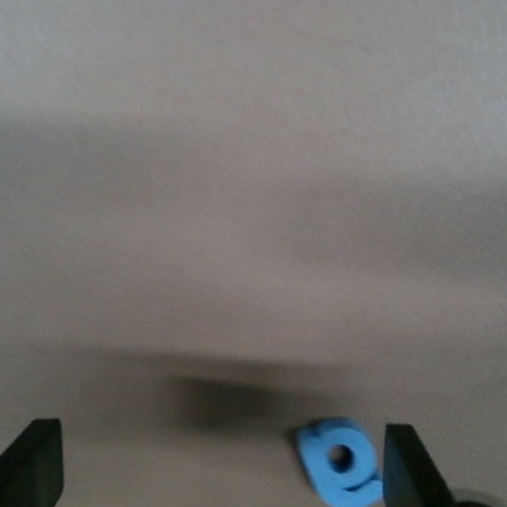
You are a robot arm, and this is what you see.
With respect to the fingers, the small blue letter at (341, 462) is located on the right.
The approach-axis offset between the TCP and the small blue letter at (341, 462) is 2.9 centimeters.
